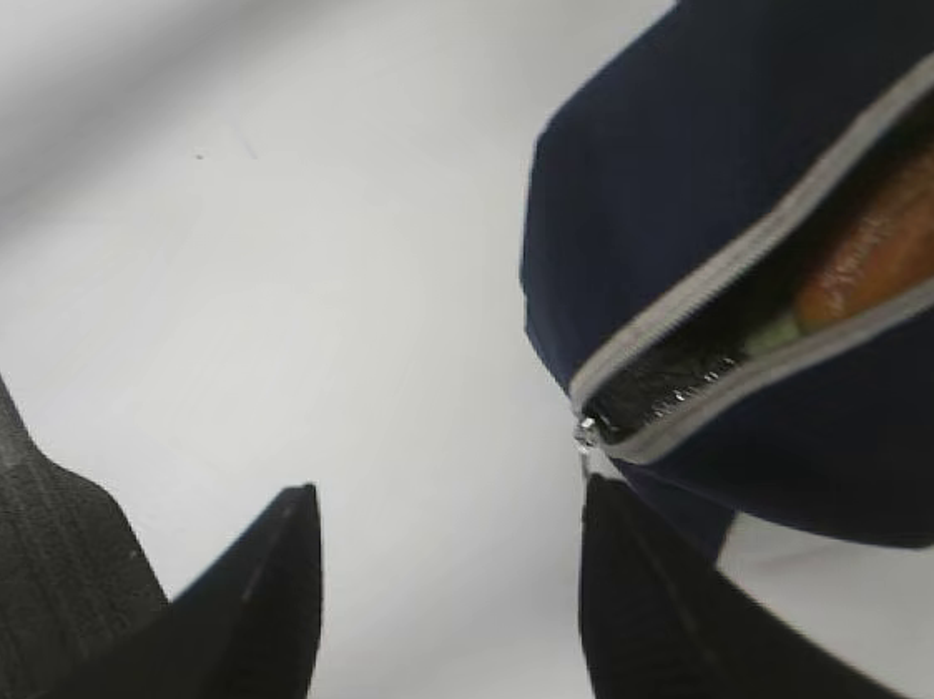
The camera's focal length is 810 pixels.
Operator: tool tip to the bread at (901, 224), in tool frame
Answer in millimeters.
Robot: right by 149 millimeters, up by 6 millimeters, forward by 156 millimeters
